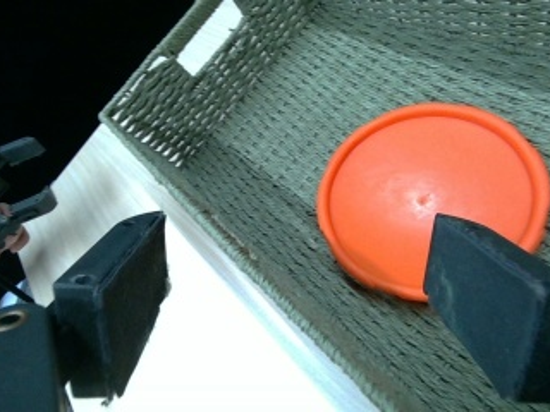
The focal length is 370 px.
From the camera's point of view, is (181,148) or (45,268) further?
(45,268)

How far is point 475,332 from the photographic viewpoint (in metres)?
0.082

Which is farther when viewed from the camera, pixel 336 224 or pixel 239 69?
pixel 239 69

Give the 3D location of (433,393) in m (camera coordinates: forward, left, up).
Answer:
(0.233, -0.098, -0.116)

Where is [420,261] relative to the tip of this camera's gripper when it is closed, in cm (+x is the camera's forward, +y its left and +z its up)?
(14.2, -9.3, -3.1)

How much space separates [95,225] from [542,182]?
469mm

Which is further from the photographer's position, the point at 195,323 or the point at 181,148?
the point at 181,148

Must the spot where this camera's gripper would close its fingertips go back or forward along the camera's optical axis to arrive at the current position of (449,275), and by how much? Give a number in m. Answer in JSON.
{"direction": "back", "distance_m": 0.021}

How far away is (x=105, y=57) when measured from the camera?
34.01 inches

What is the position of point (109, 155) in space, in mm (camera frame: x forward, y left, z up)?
(529, 240, 73)

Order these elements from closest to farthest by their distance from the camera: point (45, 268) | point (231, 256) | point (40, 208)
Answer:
point (231, 256), point (40, 208), point (45, 268)

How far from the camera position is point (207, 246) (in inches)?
14.67

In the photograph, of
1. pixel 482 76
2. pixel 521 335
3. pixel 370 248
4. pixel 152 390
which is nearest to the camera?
pixel 521 335

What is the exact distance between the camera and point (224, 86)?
0.400 meters

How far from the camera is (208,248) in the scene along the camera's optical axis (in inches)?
14.59

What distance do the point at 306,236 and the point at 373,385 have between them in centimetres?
17.0

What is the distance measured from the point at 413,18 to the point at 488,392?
1.002 feet

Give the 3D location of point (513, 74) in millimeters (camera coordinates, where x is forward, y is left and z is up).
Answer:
(292, -182, 101)

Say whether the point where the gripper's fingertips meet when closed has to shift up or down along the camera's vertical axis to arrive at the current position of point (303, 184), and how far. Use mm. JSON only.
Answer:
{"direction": "up", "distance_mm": 26}

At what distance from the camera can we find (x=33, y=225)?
556mm

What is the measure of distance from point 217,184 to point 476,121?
0.240 meters

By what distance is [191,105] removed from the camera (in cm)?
38.7

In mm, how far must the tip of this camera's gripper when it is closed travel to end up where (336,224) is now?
178

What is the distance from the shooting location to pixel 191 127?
1.316 feet

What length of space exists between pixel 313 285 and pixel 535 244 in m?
0.149

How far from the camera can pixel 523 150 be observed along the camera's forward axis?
0.817ft

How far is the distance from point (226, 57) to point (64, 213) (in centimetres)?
33.5
